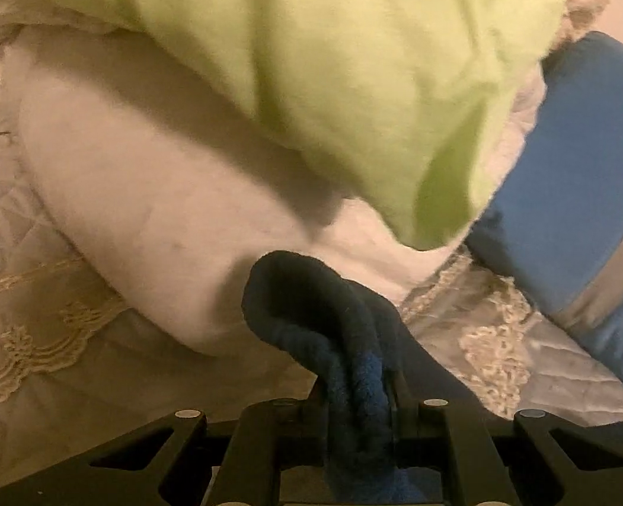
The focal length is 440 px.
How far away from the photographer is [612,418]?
35.3 centimetres

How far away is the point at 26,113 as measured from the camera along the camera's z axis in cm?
22.9

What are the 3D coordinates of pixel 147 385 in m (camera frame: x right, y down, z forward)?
(-0.100, 0.078, 0.247)

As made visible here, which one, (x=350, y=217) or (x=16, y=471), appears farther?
(x=350, y=217)

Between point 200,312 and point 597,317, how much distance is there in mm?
399

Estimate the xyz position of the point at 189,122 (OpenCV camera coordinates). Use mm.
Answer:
(-57, -61, 196)

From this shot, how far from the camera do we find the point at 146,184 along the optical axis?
0.208 metres

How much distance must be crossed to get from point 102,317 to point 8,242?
9.7 centimetres

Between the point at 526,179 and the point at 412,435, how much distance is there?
381 millimetres

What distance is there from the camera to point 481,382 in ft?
1.090

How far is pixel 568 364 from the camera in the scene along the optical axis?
0.399 m

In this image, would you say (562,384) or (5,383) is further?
(562,384)

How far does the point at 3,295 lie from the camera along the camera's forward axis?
0.769ft

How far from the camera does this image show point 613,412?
0.361 metres

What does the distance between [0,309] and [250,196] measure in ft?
0.591

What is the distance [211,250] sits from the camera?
0.217 meters

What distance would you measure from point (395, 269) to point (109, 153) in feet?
0.709

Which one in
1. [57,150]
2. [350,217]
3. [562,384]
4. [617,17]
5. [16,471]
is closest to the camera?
[16,471]

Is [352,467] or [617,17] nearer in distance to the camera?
[352,467]

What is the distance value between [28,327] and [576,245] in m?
0.472

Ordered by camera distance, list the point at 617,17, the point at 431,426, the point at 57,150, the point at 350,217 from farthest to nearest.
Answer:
1. the point at 617,17
2. the point at 350,217
3. the point at 57,150
4. the point at 431,426

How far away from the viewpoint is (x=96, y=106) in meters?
0.206

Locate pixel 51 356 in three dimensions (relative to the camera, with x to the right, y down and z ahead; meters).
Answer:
(-0.158, 0.058, 0.228)
